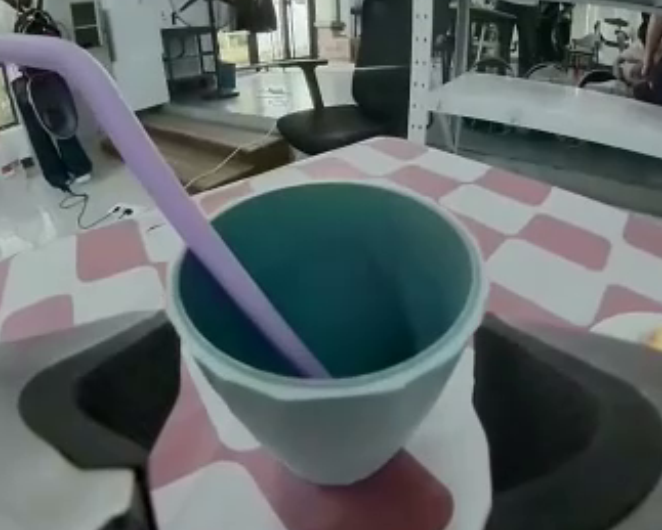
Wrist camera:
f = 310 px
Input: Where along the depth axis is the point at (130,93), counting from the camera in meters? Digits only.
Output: 2.11
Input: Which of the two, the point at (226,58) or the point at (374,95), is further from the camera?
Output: point at (226,58)
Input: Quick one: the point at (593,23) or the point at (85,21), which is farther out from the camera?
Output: point at (593,23)
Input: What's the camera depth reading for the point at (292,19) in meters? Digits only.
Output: 3.81
